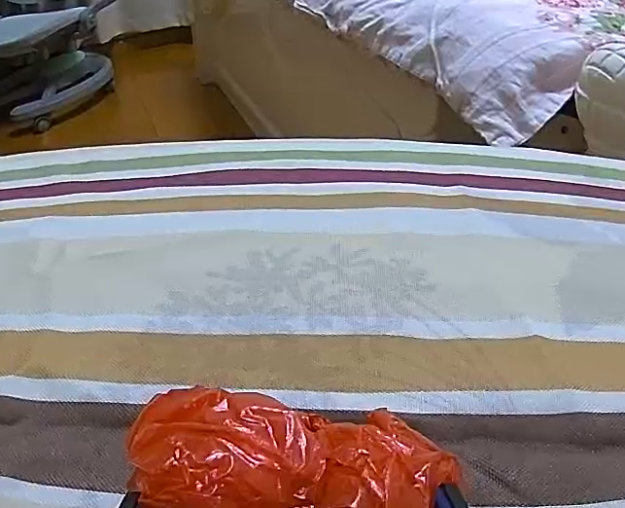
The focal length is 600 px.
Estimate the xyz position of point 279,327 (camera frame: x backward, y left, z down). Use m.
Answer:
(-0.187, 0.010, 0.023)

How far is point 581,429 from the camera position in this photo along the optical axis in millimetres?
151

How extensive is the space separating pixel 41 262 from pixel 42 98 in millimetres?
2028

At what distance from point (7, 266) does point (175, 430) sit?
0.508 ft

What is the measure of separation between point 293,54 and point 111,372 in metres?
1.084

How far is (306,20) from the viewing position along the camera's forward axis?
0.964 metres

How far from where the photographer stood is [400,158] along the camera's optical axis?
280mm

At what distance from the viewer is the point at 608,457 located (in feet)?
0.469

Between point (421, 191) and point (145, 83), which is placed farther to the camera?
point (145, 83)

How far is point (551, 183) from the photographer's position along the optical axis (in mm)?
263

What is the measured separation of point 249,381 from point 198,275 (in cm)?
5.5

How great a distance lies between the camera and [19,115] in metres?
1.880

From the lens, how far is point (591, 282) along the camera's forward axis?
0.205 meters

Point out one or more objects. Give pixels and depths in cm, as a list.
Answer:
- crumpled orange plastic bag (292, 496): 9.8 cm

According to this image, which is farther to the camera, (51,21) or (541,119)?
(51,21)

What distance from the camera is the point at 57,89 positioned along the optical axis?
202.5 cm

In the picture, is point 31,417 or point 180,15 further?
point 180,15

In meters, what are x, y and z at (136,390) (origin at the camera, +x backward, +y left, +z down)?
(-0.167, 0.052, 0.039)
